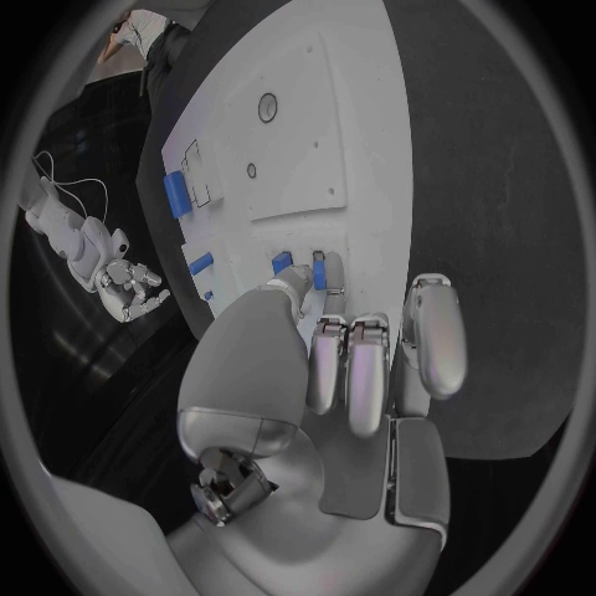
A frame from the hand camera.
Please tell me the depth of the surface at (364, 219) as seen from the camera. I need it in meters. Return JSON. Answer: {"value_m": 0.12}
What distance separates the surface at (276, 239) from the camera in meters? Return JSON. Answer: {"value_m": 0.17}
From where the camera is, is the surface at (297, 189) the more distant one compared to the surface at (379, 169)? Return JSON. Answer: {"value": true}
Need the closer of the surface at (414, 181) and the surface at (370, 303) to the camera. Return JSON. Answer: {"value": "surface at (414, 181)"}
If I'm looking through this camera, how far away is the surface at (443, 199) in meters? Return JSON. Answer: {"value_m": 0.09}
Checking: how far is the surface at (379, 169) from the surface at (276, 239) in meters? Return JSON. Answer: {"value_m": 0.11}
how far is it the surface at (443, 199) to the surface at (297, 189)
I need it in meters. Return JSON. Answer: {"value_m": 0.12}
